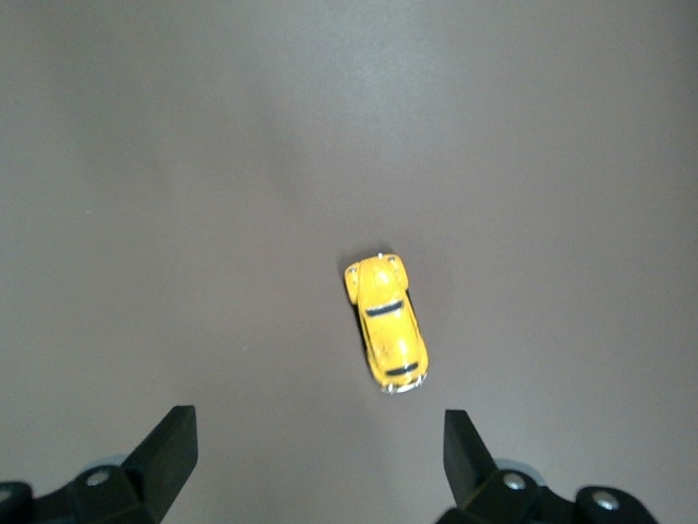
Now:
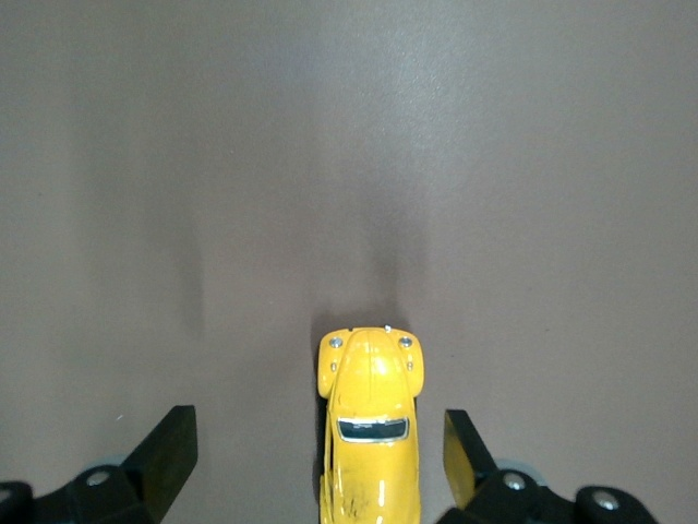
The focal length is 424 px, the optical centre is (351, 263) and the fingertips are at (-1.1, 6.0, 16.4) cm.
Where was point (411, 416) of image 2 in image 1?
[404, 298]
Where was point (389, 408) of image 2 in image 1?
[391, 296]
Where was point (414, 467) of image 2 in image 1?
[413, 323]
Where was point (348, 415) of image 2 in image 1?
[369, 306]
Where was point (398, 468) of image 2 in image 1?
[404, 324]
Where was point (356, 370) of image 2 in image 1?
[367, 282]
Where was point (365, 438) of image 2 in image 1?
[381, 314]
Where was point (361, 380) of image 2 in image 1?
[372, 286]
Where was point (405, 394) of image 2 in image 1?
[398, 287]
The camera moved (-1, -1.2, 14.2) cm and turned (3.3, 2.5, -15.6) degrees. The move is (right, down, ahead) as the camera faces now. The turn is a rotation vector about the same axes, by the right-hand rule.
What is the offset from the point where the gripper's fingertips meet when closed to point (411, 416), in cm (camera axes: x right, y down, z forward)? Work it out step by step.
In image 1: (404, 298)
Lens distortion: small
Corrected for the turn = (404, 298) rotated by (-3.3, -2.5, 15.6) degrees = (371, 333)
Parallax in y = 333 − 416 = -83 px
Pixels from centre = 333 − 263 = 70 px
Depth = (focal length × move down − pixels from centre × move ahead) / parallax = (424 × (-1.2) − 70 × 14.2) / (-83) = (-508.8 − 994) / (-83) = -1502.8 / (-83) = 18.1 cm
Right of the camera = (x − centre x) × depth / focal length = (411 − 351) × 18.1 / 424 = 2.6 cm
Down from the camera = (y − centre y) × depth / focal length = (416 − 263) × 18.1 / 424 = 6.5 cm
Offset = (right, down, depth) − fingertips = (2.6, 6.5, 18.1) − (-1.1, 6.0, 16.4) = (3.7, 0.5, 1.7) cm
Between the fingers? no
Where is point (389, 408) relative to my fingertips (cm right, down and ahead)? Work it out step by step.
In image 1: (391, 296)
Lens distortion: small
Corrected for the turn = (391, 296) rotated by (-3.3, -2.5, 15.6) degrees = (359, 327)
Parallax in y = 327 − 408 = -81 px
Pixels from centre = 327 − 263 = 64 px
Depth = (focal length × move down − pixels from centre × move ahead) / parallax = (424 × (-1.2) − 64 × 14.2) / (-81) = (-508.8 − 908.8) / (-81) = -1417.6 / (-81) = 17.5 cm
Right of the camera = (x − centre x) × depth / focal length = (389 − 351) × 17.5 / 424 = 1.6 cm
Down from the camera = (y − centre y) × depth / focal length = (408 − 263) × 17.5 / 424 = 6.0 cm
Offset = (right, down, depth) − fingertips = (1.6, 6.0, 17.5) − (-1.1, 6.0, 16.4) = (2.7, 0.0, 1.1) cm
Between the fingers? maybe
